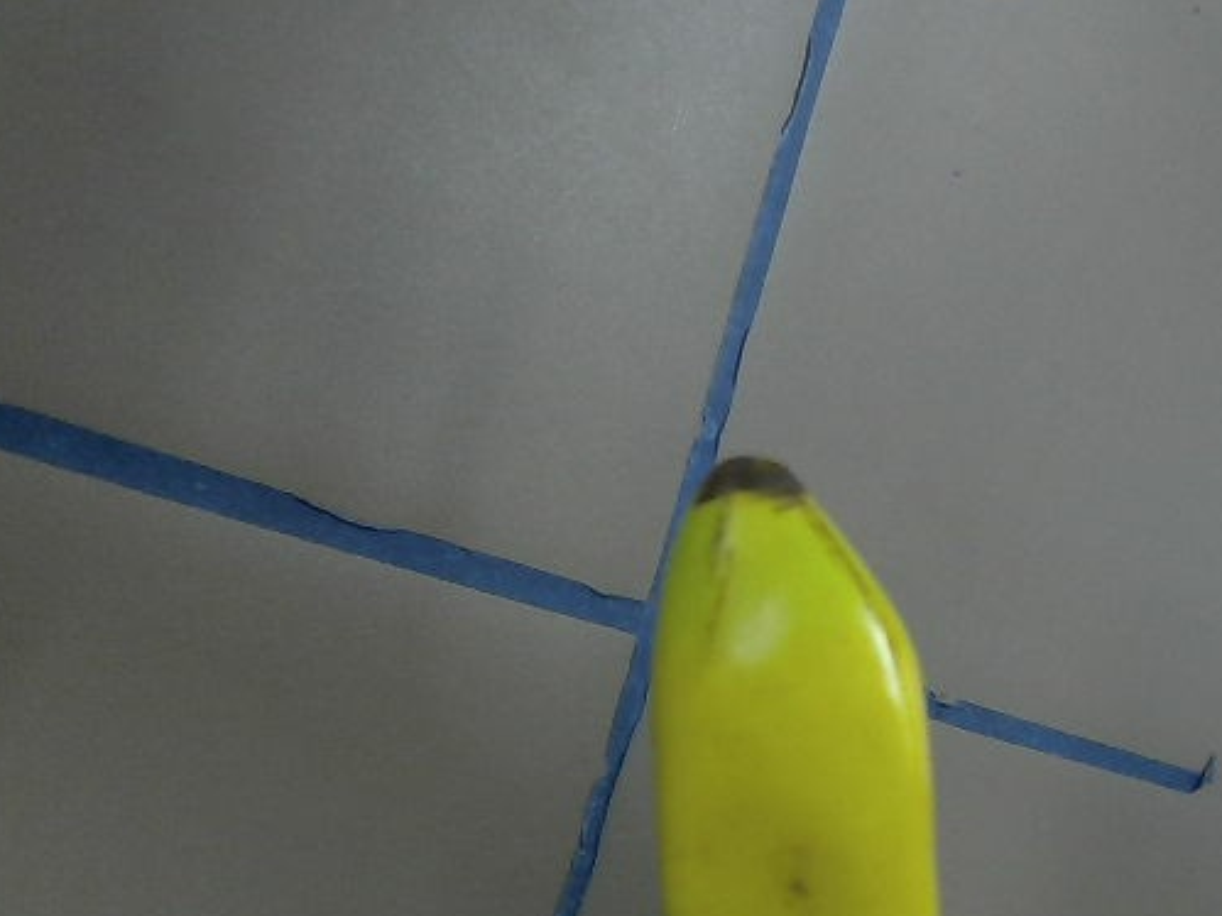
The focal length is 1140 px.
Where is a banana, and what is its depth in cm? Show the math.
Pixel: (789, 716)
Edge pixels: (655, 736), (924, 719)
Size in pixels = sqrt((924 - 655)^2 + (736 - 719)^2) = 270 px
True size: about 3.0 cm
Depth = focal length * true size / size in pixels = 1140 * 3.0 / 270 = 12.7 cm
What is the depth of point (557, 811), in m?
0.33
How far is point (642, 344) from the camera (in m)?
0.34
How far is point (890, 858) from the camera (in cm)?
12.0
